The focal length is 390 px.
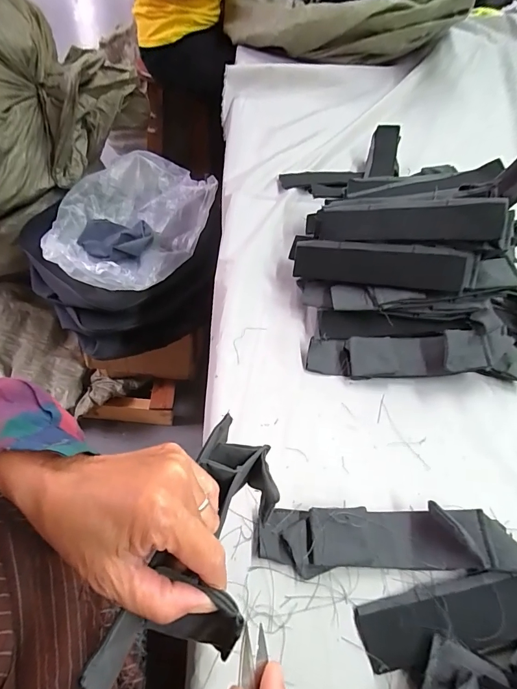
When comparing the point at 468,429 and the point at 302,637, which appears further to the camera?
the point at 468,429

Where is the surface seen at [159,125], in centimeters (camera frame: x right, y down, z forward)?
(-41.2, -87.9, 160.6)

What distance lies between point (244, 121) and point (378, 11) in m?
0.443

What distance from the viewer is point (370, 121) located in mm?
891

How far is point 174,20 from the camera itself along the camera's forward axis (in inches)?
48.11

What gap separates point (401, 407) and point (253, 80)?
33.15 inches

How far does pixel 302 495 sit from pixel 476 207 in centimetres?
35.0

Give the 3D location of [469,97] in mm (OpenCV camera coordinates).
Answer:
(494, -578, 1018)

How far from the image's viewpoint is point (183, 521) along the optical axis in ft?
0.599

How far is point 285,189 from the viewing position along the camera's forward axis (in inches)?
27.46

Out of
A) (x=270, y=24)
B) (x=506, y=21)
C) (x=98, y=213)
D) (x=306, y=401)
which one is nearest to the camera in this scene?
(x=306, y=401)

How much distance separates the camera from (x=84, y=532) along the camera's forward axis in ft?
0.575

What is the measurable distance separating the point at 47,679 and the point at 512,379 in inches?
21.02

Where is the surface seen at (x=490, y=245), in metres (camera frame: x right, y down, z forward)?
(0.241, -0.101, 0.441)

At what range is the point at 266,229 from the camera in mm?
621

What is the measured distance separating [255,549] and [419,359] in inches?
10.97

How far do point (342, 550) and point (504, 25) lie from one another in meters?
2.023

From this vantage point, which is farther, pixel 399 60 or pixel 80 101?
pixel 399 60

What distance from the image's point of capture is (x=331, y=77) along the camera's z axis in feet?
3.357

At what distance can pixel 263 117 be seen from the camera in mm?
911

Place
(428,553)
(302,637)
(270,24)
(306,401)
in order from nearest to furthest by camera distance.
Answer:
(302,637)
(428,553)
(306,401)
(270,24)

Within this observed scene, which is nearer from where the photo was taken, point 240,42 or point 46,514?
point 46,514

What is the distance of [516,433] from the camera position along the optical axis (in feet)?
1.450
